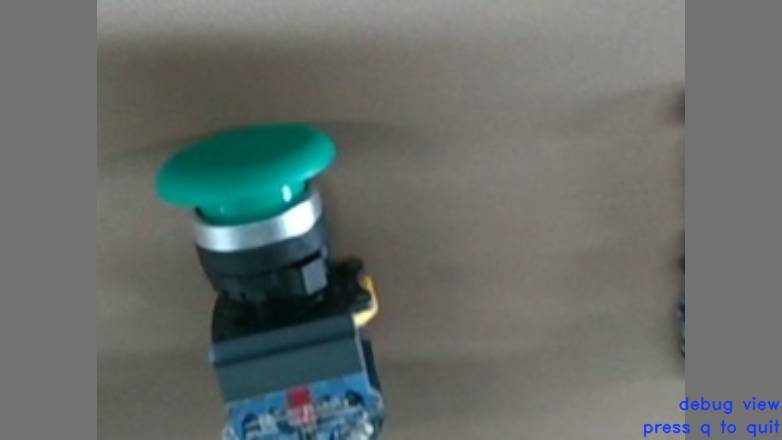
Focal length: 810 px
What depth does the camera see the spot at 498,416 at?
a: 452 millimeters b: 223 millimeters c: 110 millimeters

b

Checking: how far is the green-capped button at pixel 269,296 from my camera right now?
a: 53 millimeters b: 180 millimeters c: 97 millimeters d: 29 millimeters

b

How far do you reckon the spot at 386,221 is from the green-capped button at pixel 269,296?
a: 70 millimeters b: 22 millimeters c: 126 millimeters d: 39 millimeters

d

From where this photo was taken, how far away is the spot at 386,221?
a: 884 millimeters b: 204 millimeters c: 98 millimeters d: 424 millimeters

b

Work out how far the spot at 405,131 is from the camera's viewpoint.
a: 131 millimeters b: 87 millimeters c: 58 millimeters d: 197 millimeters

d

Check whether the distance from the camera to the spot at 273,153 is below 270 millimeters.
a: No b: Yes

b

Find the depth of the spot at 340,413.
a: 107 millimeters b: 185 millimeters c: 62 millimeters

b

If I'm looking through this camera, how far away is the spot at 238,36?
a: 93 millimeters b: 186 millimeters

b

